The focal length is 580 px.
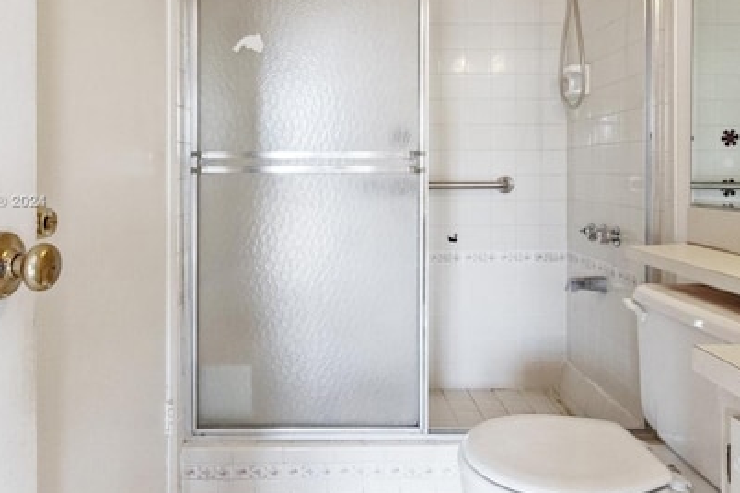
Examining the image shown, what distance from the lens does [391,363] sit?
198cm

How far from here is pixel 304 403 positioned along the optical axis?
6.54 feet

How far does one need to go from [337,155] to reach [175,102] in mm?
521

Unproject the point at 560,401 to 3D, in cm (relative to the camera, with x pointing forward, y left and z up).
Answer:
(256, -84, -68)

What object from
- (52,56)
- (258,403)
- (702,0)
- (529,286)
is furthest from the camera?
(529,286)

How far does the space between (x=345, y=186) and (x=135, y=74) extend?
28.5 inches

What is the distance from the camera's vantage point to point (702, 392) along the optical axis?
1.21m

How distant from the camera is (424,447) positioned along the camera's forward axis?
1.93 m

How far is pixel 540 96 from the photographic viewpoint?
256cm

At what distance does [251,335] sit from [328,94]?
0.84 metres

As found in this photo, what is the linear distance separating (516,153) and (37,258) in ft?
7.34

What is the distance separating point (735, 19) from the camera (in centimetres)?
147

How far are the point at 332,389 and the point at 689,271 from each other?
1185mm

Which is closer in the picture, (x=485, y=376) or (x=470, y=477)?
(x=470, y=477)

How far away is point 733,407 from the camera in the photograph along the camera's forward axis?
2.37 ft

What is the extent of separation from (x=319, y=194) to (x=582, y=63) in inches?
50.7

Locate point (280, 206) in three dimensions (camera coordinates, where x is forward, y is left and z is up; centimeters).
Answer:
(194, 29, 13)

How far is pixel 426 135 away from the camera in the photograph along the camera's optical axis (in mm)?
1883

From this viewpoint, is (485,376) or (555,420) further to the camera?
(485,376)

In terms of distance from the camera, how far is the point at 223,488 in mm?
1935

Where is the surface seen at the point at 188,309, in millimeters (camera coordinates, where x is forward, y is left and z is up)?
(1952, 589, -203)

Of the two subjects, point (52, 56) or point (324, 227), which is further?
point (324, 227)

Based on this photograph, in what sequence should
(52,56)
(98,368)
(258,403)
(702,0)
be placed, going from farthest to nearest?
(258,403)
(702,0)
(98,368)
(52,56)
